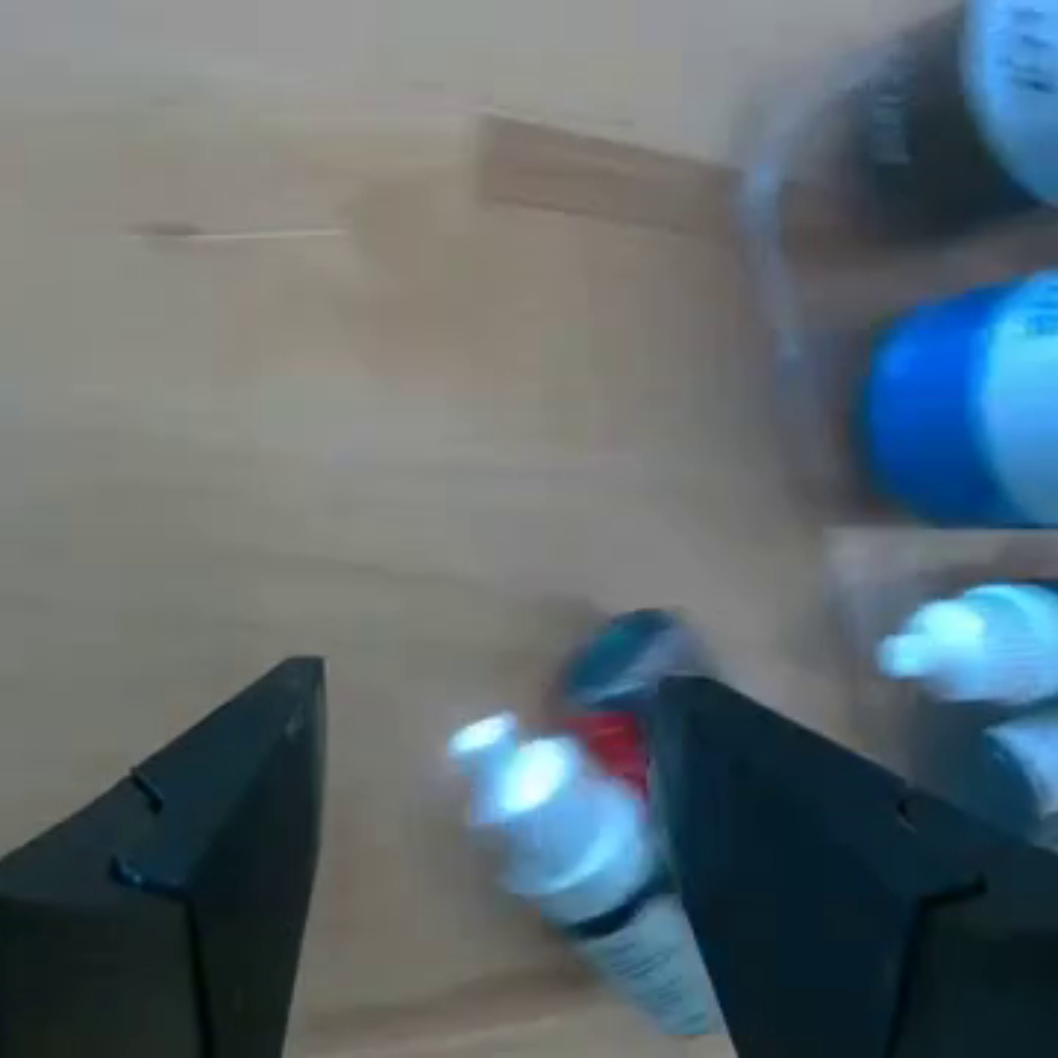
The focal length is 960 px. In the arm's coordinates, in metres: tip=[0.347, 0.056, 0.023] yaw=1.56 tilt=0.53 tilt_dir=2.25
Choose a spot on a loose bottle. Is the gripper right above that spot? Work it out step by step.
Loose bottle: pixel (574, 839)
Where the gripper would land: (417, 680)
Error right in the picture ≈ 0.016 m
Error up in the picture ≈ -0.020 m
Picture right, in the arm's axes = (cos(yaw), sin(yaw)) = (cos(1.56), sin(1.56)) = (0.011, 1.000)
Picture up, in the arm's axes = (-sin(yaw), cos(yaw)) = (-1.000, 0.011)
Move = error right · picture right + error up · picture up = 0.016 · (0.011, 1.000) + (-0.020) · (-1.000, 0.011) = (0.020, 0.016) m
Goal = tip + move = (0.347, 0.056) + (0.020, 0.016) = (0.367, 0.072) m
Distance to move = √(0.020² + 0.016²) = 0.026 m
Lined up (within 0.02 m)? 0.026 ≥ 0.02, so no
